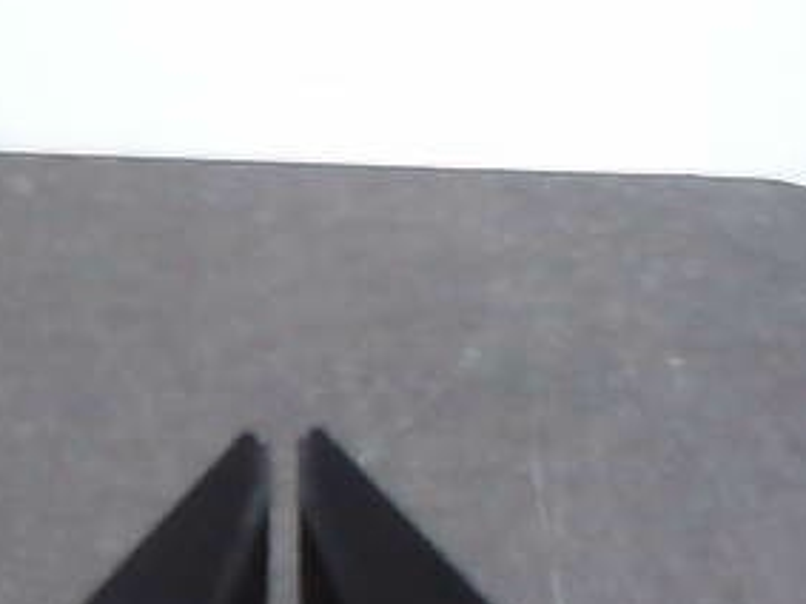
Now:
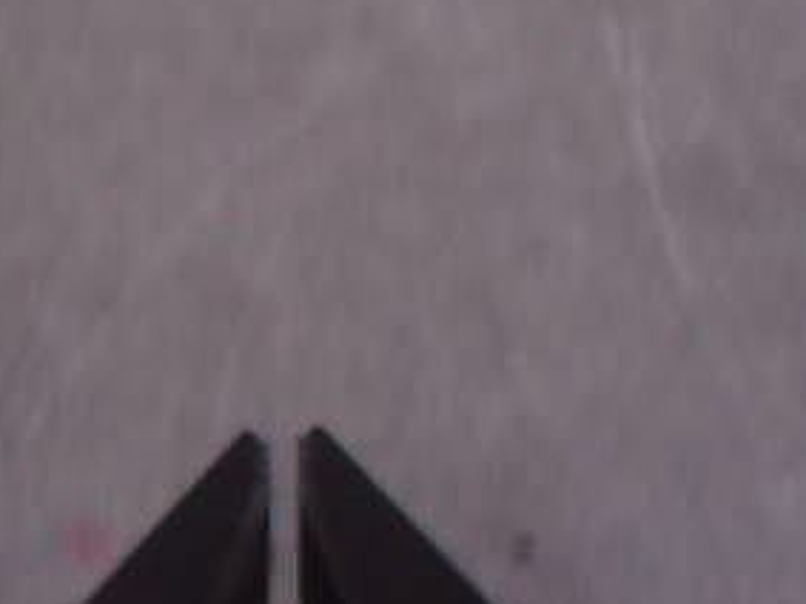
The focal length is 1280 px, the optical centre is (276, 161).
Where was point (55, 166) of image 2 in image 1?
out of view
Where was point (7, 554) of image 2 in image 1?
out of view
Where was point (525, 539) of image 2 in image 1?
out of view
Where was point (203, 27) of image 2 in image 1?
[169, 479]
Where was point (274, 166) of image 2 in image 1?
out of view
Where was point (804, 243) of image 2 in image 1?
out of view
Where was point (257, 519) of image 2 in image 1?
on the gripper
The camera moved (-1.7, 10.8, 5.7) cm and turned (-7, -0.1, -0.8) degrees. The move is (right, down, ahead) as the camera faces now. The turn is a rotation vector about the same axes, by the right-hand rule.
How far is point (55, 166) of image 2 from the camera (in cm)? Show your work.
Same point in image 1: out of view, so can't triangulate
Depth ≈ 37.0 cm
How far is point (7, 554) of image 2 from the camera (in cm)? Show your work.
Same point in image 1: out of view, so can't triangulate
Depth ≈ 25.6 cm
